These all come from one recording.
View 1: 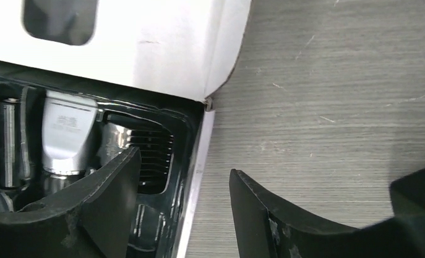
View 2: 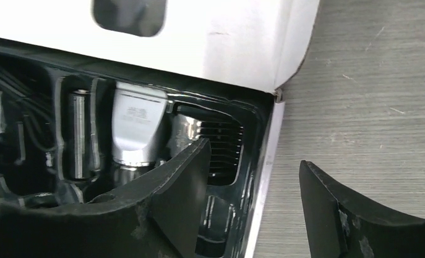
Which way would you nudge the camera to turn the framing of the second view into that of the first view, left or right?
right
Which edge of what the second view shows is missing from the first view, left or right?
left
